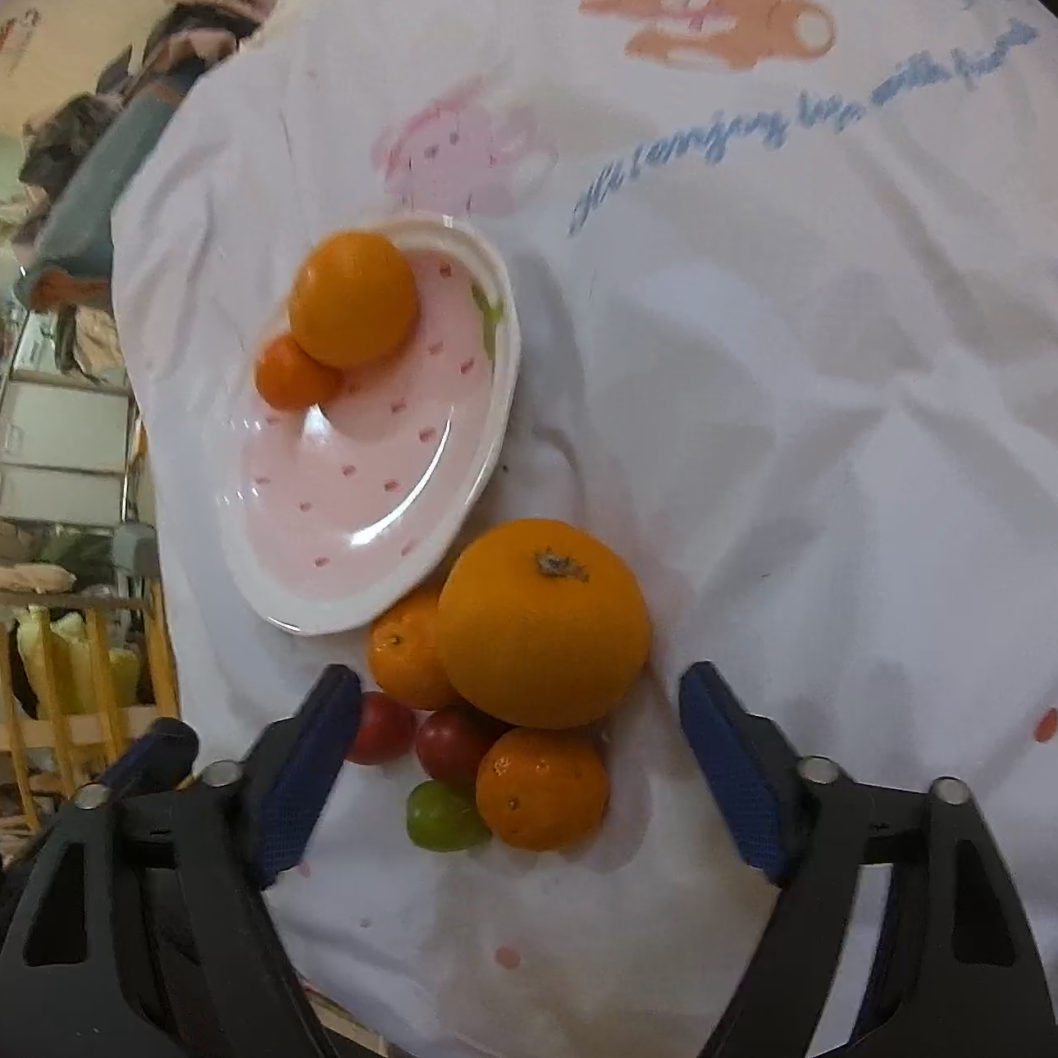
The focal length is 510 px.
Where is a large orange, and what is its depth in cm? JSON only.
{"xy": [542, 627], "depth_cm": 12.2}
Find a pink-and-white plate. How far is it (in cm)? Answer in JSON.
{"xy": [346, 501], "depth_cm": 22.7}
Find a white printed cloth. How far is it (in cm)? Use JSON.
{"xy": [852, 271], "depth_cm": 11.1}
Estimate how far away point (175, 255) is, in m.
0.336
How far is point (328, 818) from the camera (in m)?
0.206
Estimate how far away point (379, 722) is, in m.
0.188
